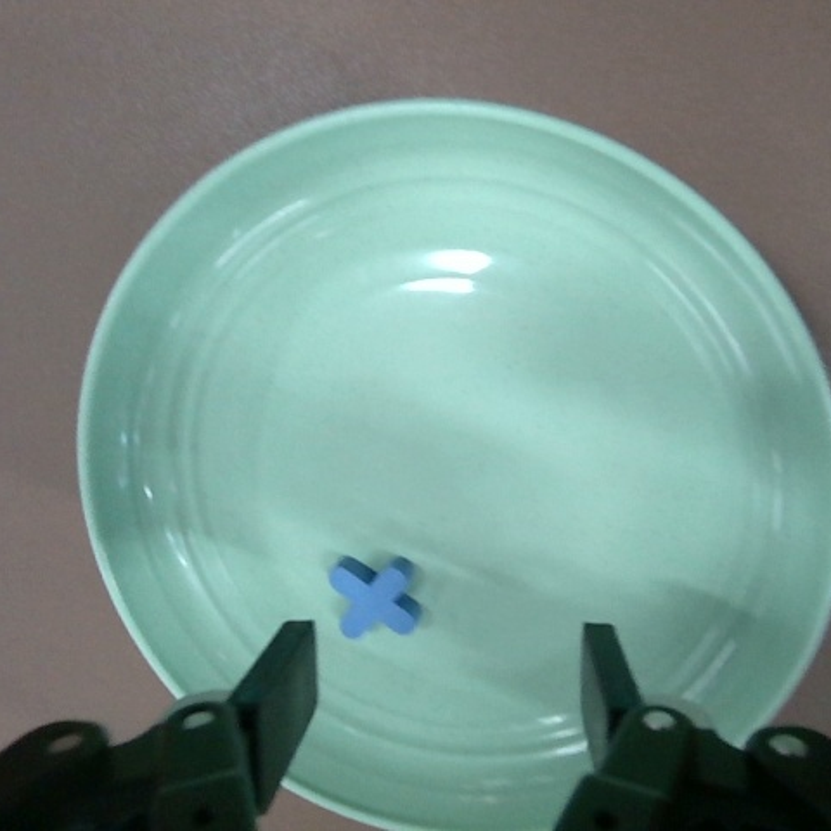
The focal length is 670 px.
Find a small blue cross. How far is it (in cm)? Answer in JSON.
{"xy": [378, 596], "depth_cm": 19.5}
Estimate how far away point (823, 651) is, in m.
0.19
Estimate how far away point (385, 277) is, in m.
0.18
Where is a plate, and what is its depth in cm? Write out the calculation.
Location: (689, 381)
Endpoints: (122, 613), (793, 308)
Apparent size = √((793 − 122)² + (613 − 308)²) = 737 px
Real size ≈ 19.5 cm
Distance from the camera = focal length × real size ÷ apparent size = 670 × 19.5 ÷ 737 = 17.7 cm
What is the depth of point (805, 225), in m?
0.17
